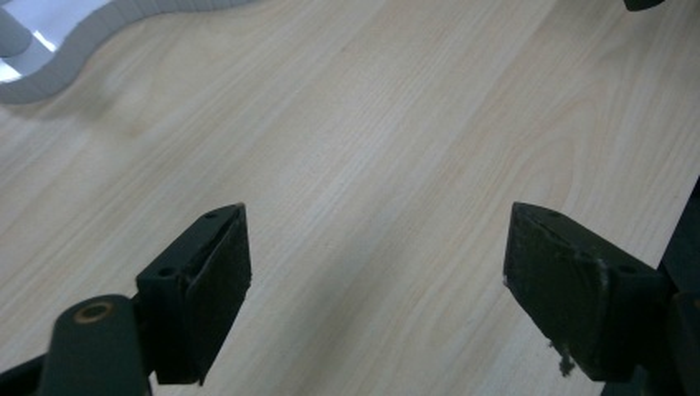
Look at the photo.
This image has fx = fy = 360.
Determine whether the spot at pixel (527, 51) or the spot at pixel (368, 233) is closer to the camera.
the spot at pixel (368, 233)
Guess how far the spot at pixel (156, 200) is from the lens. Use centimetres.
16.7 centimetres
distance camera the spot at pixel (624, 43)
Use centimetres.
20.5 centimetres
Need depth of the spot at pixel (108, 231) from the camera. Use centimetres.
16.2 centimetres
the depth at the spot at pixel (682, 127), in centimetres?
18.7 centimetres
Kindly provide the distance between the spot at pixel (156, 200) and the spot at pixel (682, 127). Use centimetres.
26.9 centimetres
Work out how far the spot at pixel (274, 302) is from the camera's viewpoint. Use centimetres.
15.2 centimetres
